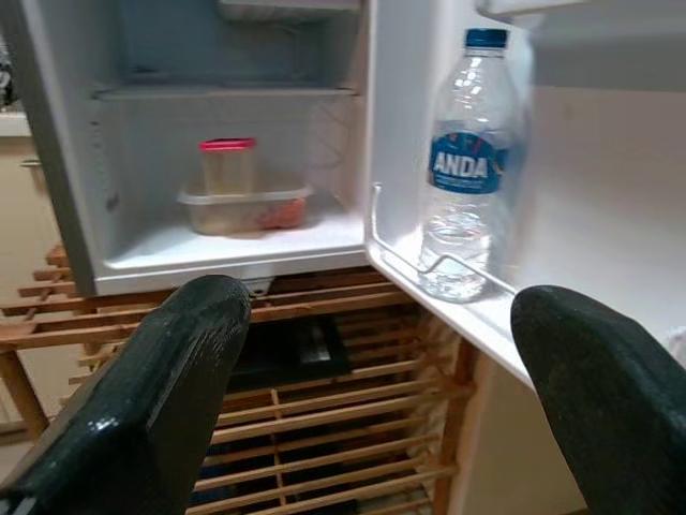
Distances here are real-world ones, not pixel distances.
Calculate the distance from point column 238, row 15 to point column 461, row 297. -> Roughly 20.8 in in a straight line.
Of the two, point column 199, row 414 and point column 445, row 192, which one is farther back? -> Point column 445, row 192 is farther.
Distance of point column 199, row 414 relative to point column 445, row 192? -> Looks like 11.2 in.
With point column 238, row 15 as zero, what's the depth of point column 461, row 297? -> Approximately -10.4 in.
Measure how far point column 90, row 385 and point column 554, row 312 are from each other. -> About 3.1 in.
